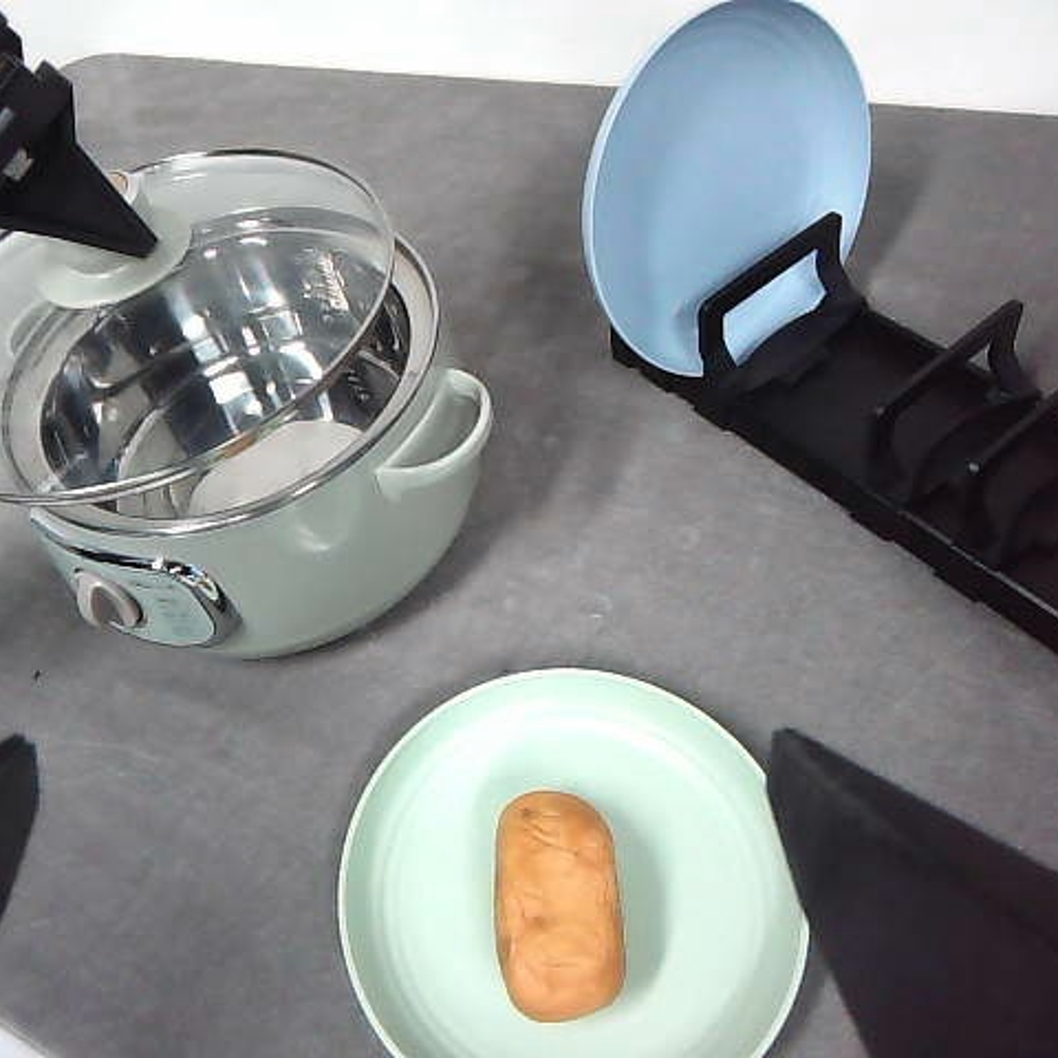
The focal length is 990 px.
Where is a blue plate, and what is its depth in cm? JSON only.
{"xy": [732, 137], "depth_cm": 56.3}
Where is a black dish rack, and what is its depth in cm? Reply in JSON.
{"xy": [840, 397], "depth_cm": 57.6}
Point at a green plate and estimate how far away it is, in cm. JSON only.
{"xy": [715, 924], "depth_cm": 42.6}
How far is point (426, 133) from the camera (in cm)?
84.5
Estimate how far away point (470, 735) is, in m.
0.493
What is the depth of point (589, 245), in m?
0.525
